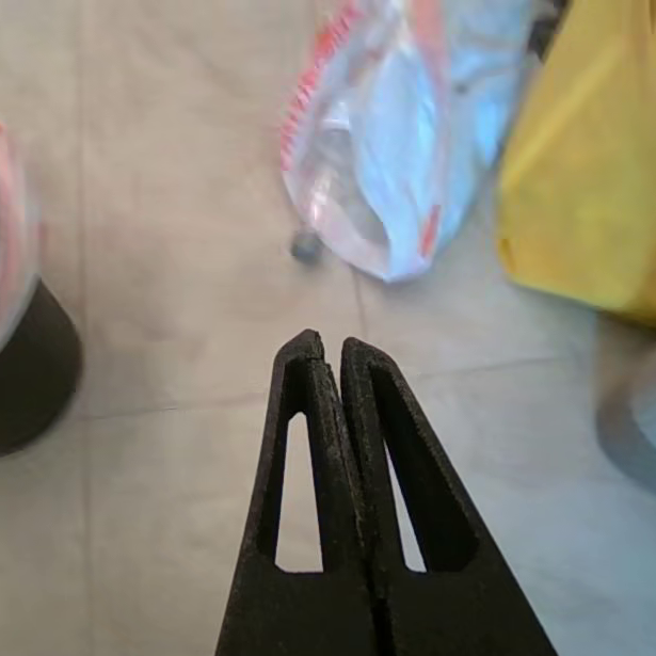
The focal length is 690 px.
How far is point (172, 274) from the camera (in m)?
0.756
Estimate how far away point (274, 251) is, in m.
0.752
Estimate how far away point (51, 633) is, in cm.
65.8
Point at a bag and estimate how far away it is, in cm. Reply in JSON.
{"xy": [405, 97], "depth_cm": 56.2}
